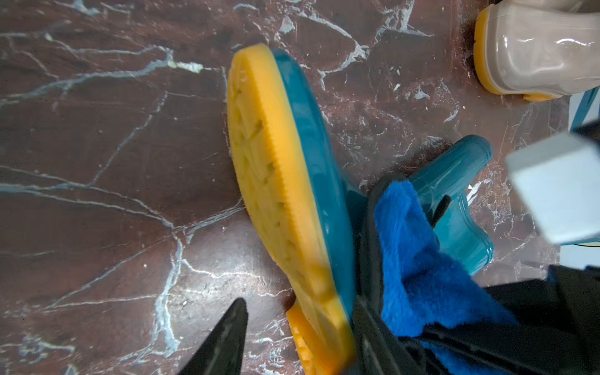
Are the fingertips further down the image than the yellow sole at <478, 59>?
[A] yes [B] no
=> [A]
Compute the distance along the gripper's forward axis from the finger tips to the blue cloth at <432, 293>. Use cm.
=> 1.2 centimetres.
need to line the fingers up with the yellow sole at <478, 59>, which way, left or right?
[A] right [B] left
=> [A]
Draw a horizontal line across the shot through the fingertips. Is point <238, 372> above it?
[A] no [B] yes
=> [A]
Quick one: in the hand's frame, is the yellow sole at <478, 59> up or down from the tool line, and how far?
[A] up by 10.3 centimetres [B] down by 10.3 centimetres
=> [A]
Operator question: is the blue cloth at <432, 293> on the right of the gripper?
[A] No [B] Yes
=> [B]
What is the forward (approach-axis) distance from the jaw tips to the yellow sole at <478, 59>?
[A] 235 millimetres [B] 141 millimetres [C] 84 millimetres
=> [A]
